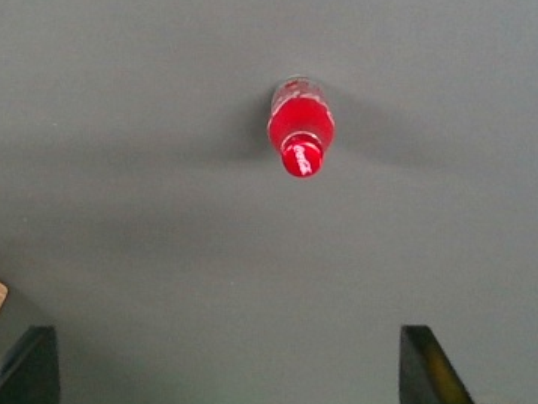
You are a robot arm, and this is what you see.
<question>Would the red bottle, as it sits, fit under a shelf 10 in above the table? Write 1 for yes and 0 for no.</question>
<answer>1</answer>
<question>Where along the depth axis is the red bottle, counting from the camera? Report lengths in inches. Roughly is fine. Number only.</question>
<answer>16</answer>
